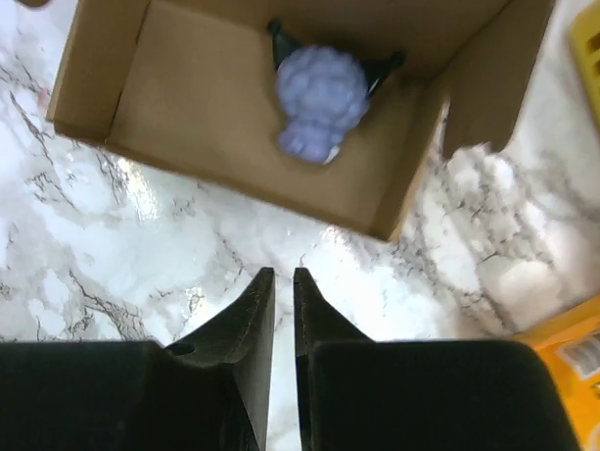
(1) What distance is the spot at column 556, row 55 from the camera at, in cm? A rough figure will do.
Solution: Depth: 25cm.
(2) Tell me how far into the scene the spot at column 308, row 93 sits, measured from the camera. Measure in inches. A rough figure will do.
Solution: 8in, roughly.
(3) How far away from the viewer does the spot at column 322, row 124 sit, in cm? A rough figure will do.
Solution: The camera is 20cm from the spot at column 322, row 124.
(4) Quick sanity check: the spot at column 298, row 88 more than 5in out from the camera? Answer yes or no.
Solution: yes
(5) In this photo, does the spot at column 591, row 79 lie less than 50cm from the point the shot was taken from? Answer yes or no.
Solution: yes
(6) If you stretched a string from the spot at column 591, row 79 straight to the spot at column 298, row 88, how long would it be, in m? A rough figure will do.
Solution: Around 0.19m.
